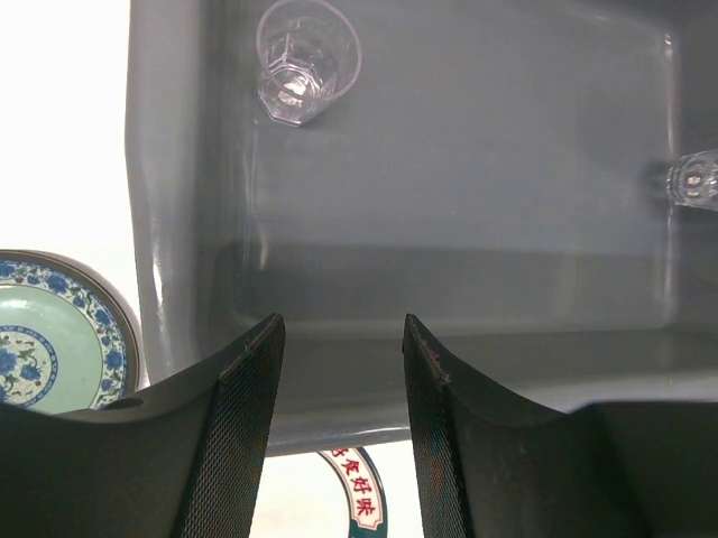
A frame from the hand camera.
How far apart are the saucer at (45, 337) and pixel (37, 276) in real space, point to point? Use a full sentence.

The 3D distance between the saucer at (45, 337) and pixel (37, 276) comes to 4.0 centimeters.

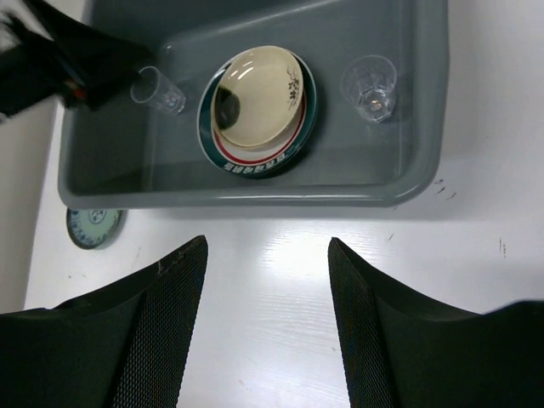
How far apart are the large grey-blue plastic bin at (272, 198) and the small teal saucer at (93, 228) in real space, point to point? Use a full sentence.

The 3D distance between the large grey-blue plastic bin at (272, 198) and the small teal saucer at (93, 228) comes to 47.5 centimeters.

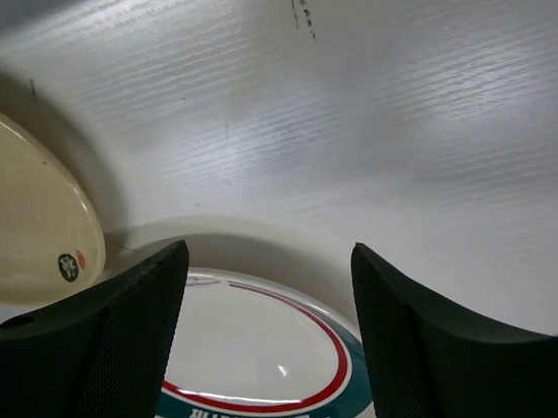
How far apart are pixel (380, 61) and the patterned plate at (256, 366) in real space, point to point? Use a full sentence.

The 3D distance between pixel (380, 61) and the patterned plate at (256, 366) comes to 23.2 centimeters.

